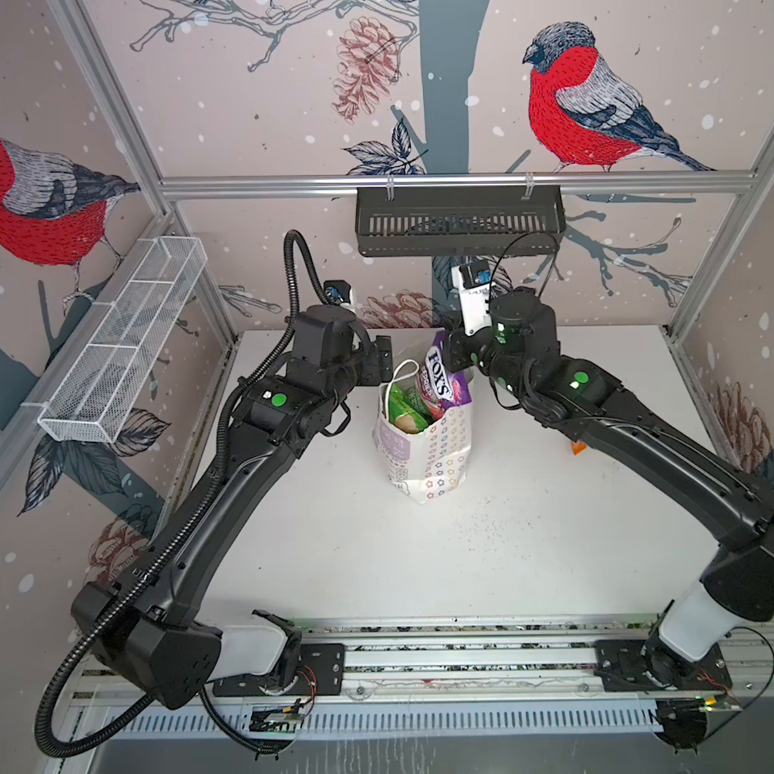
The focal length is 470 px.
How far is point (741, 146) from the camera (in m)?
0.901
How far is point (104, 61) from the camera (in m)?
0.770
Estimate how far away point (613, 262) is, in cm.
112.5
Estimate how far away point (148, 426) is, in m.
0.939
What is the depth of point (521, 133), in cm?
89.8
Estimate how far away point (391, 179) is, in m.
0.917
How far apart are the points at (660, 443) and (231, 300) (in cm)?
105.6
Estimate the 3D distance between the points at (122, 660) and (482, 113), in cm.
94.9
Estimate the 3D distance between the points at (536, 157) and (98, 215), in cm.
80.9
